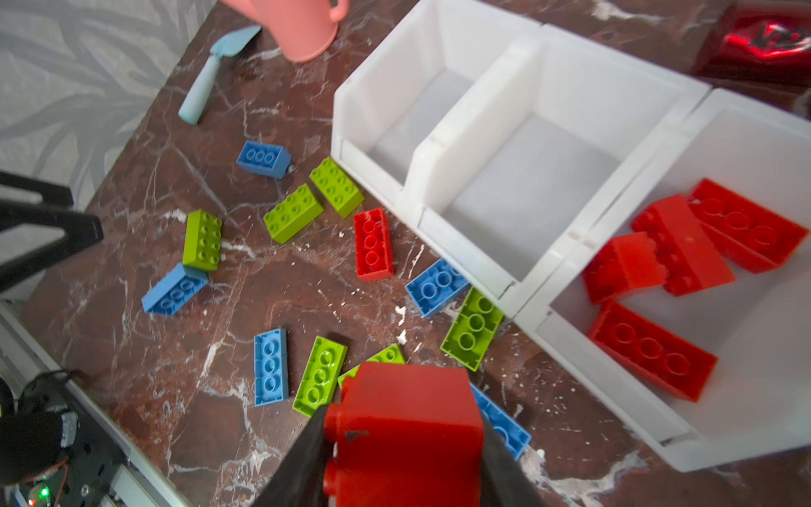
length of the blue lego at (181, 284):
3 inches
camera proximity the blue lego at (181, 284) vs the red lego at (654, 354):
the red lego
